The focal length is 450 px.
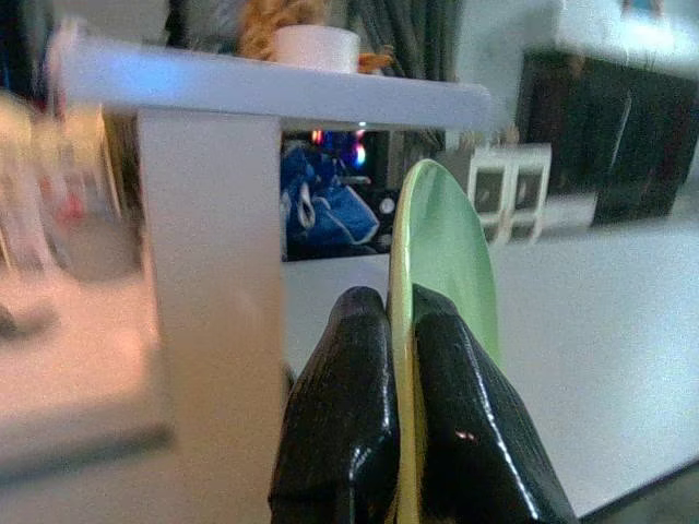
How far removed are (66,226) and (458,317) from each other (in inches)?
23.10

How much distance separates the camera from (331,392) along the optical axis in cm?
6.4

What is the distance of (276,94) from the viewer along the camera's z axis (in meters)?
0.31

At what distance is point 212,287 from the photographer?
12.91 inches

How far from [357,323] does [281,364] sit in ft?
1.01

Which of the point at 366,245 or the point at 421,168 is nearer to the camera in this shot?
the point at 421,168

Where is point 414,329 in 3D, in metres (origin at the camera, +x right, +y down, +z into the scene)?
(0.011, 0.011, 0.077)

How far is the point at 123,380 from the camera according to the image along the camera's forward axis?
0.34 meters

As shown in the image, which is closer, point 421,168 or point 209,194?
point 421,168

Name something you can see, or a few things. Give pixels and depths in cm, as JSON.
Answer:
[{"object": "plate", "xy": [441, 251], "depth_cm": 18.8}]

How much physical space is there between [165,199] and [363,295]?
9.99 inches

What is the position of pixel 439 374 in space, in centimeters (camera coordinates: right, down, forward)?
(1.3, 1.6, 6.6)

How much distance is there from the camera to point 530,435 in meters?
0.06

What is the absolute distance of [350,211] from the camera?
1066 millimetres

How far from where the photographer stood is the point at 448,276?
195 millimetres

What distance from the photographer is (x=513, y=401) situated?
6.6 cm

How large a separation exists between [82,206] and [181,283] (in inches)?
14.47

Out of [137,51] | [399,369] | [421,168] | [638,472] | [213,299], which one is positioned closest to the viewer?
[399,369]
